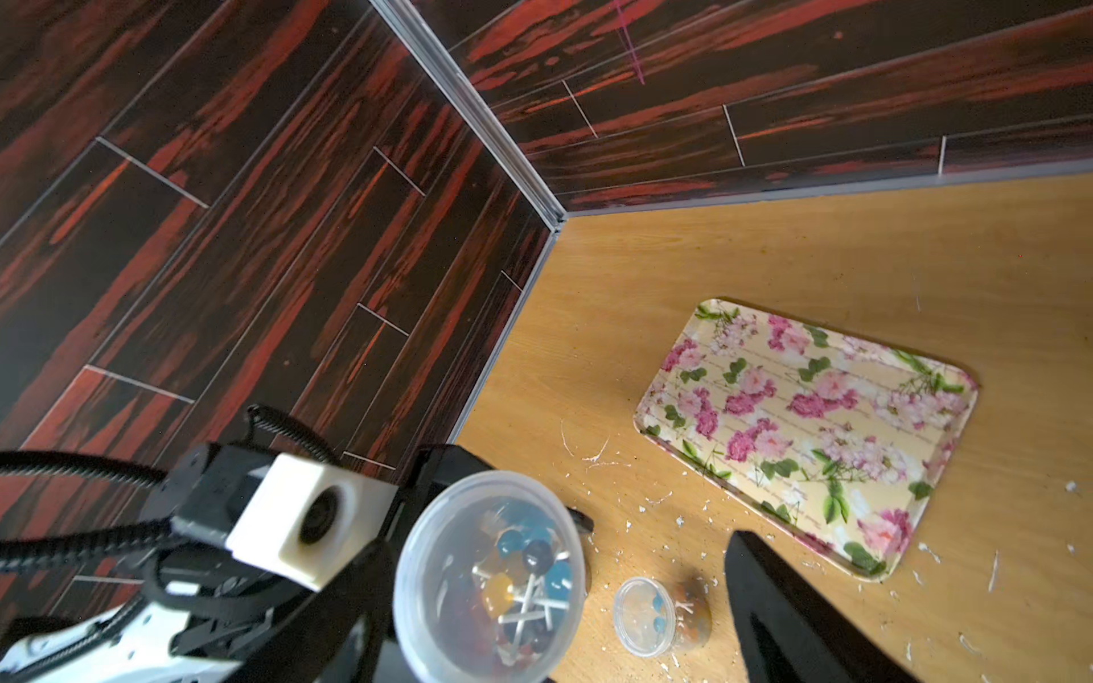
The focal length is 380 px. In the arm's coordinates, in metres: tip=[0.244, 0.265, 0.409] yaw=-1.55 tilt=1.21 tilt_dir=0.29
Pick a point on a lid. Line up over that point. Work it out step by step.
Lid: pixel (643, 605)
Where the gripper would land: (799, 631)
Gap right in the picture ≈ -0.104 m
Gap up in the picture ≈ 0.015 m
Picture right, in the arm's axes = (cos(yaw), sin(yaw)) = (cos(-1.55), sin(-1.55)) = (0.021, -1.000)
Picture up, in the arm's axes = (-sin(yaw), cos(yaw)) = (1.000, 0.021)
Move = gap right · picture right + gap up · picture up = -0.104 · (0.021, -1.000) + 0.015 · (1.000, 0.021) = (0.013, 0.104) m
Target = tip + move = (0.244, 0.265) + (0.013, 0.104) = (0.257, 0.369) m
Distance to move = √(0.013² + 0.104²) = 0.105 m
Lined up already (within 0.02 m)? 0.105 ≥ 0.02, so no
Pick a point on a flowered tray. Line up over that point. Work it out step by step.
Flowered tray: pixel (814, 418)
Where the gripper would land: (799, 631)
Gap right in the picture ≈ 0.077 m
Gap up in the picture ≈ 0.177 m
Picture right, in the arm's axes = (cos(yaw), sin(yaw)) = (cos(-1.55), sin(-1.55)) = (0.021, -1.000)
Picture up, in the arm's axes = (-sin(yaw), cos(yaw)) = (1.000, 0.021)
Move = gap right · picture right + gap up · picture up = 0.077 · (0.021, -1.000) + 0.177 · (1.000, 0.021) = (0.179, -0.073) m
Target = tip + move = (0.244, 0.265) + (0.179, -0.073) = (0.423, 0.192) m
Distance to move = √(0.179² + (-0.073)²) = 0.193 m
Lined up already (within 0.02 m)? 0.193 ≥ 0.02, so no
